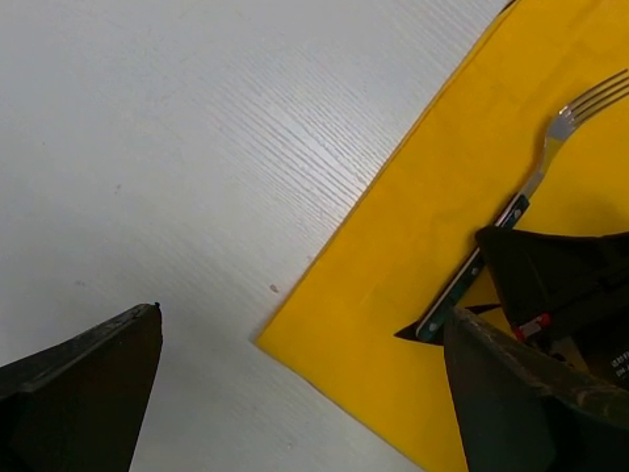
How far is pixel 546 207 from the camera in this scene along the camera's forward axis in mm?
350

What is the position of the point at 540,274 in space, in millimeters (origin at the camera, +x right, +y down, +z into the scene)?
(130, 22, 293)

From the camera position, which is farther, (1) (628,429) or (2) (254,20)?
(2) (254,20)

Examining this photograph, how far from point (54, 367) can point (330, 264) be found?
24.7 cm

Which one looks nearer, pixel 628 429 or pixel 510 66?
pixel 628 429

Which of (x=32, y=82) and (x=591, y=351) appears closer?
(x=591, y=351)

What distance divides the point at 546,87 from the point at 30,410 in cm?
35.8

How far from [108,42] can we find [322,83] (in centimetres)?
13.4

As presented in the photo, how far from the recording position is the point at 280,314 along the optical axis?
1.090ft

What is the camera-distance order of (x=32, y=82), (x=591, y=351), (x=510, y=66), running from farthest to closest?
(x=510, y=66), (x=32, y=82), (x=591, y=351)

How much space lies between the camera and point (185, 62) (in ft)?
1.07

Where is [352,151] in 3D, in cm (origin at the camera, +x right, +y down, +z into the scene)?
(2.5, -5.4, 33.7)

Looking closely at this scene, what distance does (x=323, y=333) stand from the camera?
1.101 ft

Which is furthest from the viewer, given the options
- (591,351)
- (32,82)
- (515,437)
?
(32,82)

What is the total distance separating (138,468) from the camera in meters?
0.33

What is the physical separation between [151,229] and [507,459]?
0.891 feet

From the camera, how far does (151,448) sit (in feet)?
1.07

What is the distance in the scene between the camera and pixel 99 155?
0.32 metres

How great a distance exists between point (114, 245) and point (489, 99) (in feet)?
0.85

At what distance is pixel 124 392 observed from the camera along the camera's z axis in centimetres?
12.2

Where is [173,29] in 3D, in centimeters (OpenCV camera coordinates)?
(-8.7, -12.8, 32.5)

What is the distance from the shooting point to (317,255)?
335 millimetres

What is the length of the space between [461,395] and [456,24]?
0.934 ft
